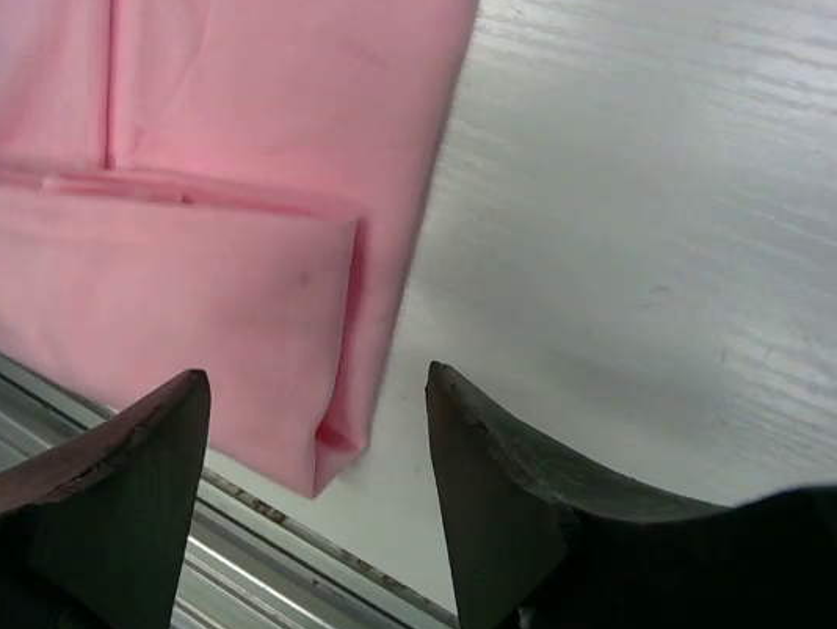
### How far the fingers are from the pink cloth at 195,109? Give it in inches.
4.6 in.

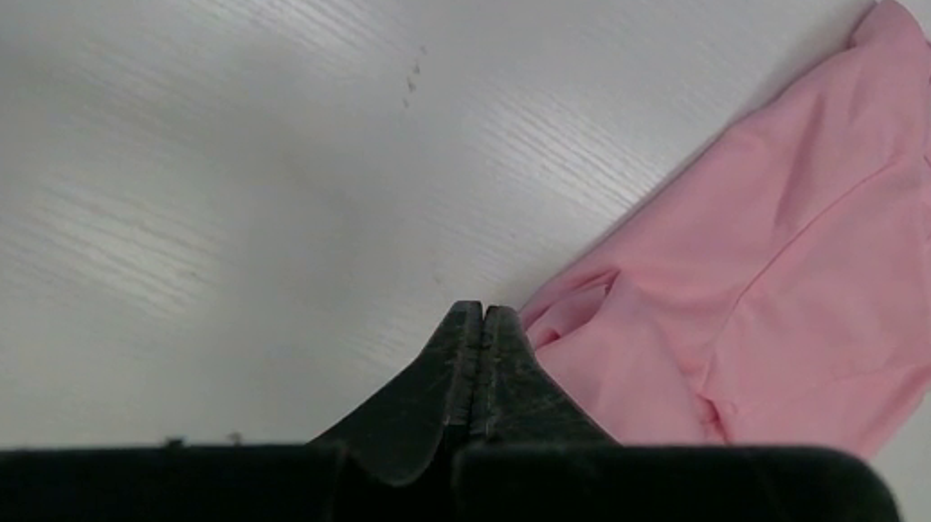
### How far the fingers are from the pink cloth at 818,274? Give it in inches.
11.5 in.

